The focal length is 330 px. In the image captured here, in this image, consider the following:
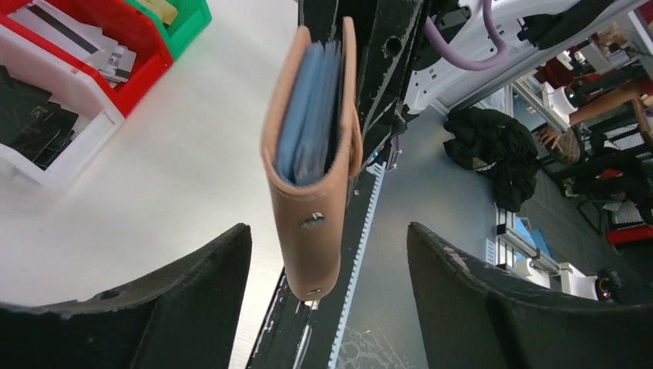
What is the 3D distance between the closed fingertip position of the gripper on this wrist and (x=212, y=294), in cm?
6.1

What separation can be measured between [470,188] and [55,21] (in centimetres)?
85.8

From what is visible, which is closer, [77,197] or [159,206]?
[77,197]

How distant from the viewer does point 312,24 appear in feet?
0.518

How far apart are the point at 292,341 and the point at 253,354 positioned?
57 mm

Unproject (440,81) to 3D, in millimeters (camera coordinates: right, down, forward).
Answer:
(168, -161, 515)

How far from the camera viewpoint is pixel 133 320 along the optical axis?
0.063 m

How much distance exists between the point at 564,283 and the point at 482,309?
105.5 cm

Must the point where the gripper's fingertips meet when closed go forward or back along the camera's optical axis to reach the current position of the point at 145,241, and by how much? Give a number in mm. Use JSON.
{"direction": "forward", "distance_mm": 262}

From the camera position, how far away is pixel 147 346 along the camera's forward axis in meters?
0.068

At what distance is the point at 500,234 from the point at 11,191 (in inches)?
36.38

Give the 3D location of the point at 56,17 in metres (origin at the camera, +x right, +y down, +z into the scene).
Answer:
(-0.353, -0.216, 0.424)

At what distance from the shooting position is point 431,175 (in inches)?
30.68

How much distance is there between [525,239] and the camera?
2.858 feet

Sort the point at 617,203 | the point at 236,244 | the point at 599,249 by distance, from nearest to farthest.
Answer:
the point at 236,244
the point at 599,249
the point at 617,203

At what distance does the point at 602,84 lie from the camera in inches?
48.58

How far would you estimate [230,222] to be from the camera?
479mm

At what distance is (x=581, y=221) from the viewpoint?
3.394 metres

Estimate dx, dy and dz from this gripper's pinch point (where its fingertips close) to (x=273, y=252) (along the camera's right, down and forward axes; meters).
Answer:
(-0.085, 0.082, 0.351)

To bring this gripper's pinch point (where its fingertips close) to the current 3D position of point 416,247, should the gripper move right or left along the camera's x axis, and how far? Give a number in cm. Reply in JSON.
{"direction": "right", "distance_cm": 3.5}

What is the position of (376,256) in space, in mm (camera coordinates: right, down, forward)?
(80, 128, 603)

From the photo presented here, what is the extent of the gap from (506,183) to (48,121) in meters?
0.944

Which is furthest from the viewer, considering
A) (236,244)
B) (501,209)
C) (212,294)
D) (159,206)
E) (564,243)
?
(564,243)

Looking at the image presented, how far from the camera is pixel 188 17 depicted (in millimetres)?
512

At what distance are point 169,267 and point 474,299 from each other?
8.1 centimetres

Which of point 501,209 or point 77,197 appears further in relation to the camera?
point 501,209

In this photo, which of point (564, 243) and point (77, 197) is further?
point (564, 243)
